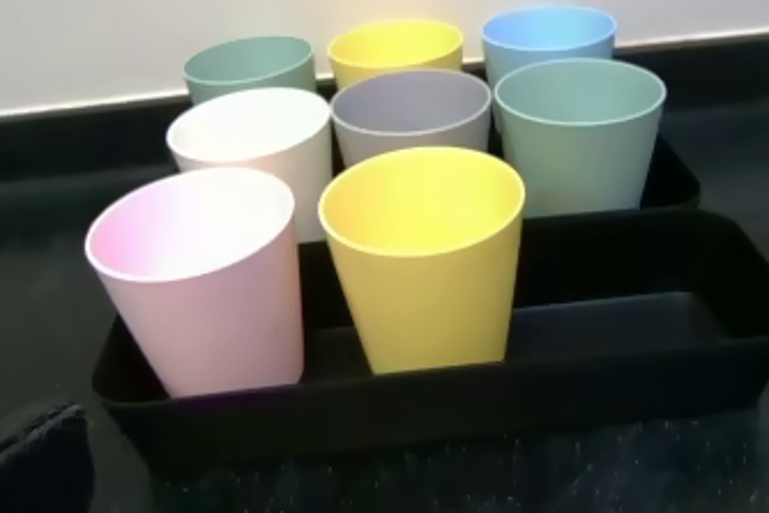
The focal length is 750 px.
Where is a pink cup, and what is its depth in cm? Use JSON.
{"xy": [187, 247], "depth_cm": 29.9}
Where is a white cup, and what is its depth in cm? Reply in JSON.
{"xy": [261, 127], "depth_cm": 36.1}
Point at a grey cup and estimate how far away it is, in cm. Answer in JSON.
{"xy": [417, 109], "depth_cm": 37.8}
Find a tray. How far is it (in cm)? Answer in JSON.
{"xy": [655, 304], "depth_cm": 33.7}
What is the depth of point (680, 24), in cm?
48.1
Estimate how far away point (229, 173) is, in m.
0.294
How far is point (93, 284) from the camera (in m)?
0.400
